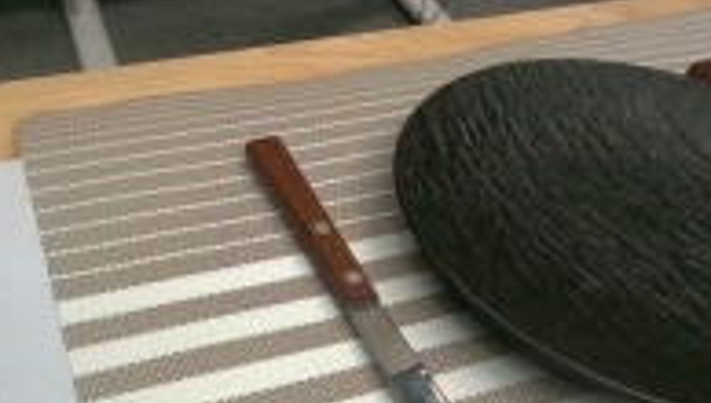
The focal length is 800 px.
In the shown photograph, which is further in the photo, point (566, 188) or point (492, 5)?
point (492, 5)

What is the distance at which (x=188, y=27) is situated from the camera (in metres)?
1.745

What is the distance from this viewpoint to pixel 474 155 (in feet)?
1.109

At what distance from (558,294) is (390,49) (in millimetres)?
234

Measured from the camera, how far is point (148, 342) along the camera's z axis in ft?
0.853

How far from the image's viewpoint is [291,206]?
0.309m

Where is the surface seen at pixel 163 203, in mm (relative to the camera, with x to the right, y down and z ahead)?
(-78, 1, 316)

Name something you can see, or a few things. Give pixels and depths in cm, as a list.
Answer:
- plate [632,225]: 32.5 cm
- knife [375,335]: 26.8 cm

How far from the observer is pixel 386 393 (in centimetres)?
25.6

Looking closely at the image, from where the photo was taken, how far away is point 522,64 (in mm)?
386

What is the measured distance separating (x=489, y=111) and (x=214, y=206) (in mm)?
130

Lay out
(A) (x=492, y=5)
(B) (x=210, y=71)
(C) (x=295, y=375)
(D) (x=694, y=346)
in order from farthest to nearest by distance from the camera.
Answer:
(A) (x=492, y=5)
(B) (x=210, y=71)
(D) (x=694, y=346)
(C) (x=295, y=375)

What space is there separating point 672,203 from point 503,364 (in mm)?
118

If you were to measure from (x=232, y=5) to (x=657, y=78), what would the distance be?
1568mm

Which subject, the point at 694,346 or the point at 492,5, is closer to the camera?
the point at 694,346

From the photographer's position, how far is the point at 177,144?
348 millimetres

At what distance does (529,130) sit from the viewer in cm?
35.9

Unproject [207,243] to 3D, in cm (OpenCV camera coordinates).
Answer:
(-5.7, 1.6, 30.1)
